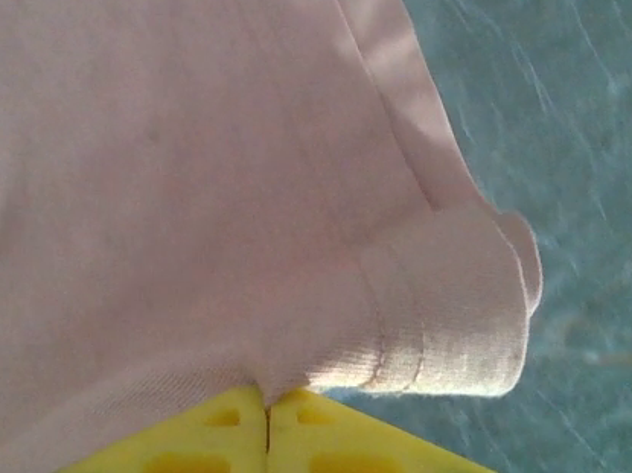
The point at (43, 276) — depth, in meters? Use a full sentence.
From the viewpoint of this photo, the point at (43, 276) is 0.179 meters away.
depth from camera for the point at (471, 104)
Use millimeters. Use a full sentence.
The depth of the point at (471, 104) is 180 millimeters.
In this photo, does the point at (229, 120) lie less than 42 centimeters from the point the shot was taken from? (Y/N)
Y
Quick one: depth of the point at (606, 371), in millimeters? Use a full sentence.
From where the picture was taken, the point at (606, 371) is about 202 millimeters away.
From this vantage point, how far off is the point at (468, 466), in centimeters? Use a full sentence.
In camera coordinates, the point at (468, 466) has a depth of 7.0 centimeters.
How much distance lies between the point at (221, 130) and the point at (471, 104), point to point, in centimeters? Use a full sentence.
Taking depth into account, the point at (221, 130) and the point at (471, 104) are 7.5 centimeters apart.
